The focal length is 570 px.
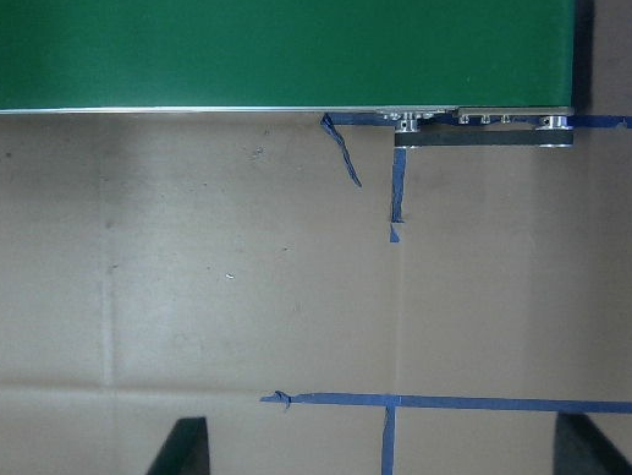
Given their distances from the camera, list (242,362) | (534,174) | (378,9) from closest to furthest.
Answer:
(378,9), (534,174), (242,362)

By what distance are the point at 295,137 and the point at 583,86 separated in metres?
0.24

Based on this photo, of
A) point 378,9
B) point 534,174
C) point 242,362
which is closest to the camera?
point 378,9

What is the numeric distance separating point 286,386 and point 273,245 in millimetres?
124

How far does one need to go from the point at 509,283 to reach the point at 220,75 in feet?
0.94

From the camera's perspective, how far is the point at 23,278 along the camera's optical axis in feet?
1.65

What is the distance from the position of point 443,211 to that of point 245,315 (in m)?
0.19

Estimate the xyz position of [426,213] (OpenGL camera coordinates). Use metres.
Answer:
(0.092, 0.020, -0.471)

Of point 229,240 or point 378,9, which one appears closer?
point 378,9

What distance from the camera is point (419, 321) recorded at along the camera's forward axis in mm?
484

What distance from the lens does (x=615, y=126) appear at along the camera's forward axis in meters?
0.45

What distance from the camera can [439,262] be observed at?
18.73 inches

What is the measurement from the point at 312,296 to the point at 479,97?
21.3 cm

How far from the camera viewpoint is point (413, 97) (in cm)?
39.1

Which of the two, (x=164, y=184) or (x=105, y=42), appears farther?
(x=164, y=184)

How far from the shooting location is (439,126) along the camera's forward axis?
406 millimetres

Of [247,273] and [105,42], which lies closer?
[105,42]

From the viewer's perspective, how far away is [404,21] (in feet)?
1.27

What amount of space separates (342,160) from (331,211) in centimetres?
4.3

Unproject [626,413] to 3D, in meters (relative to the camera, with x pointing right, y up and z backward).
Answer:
(0.266, -0.151, -0.481)

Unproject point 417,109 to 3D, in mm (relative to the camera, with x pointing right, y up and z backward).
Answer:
(70, 89, -390)

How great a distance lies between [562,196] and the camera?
18.13 inches

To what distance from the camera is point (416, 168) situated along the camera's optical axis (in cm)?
46.7
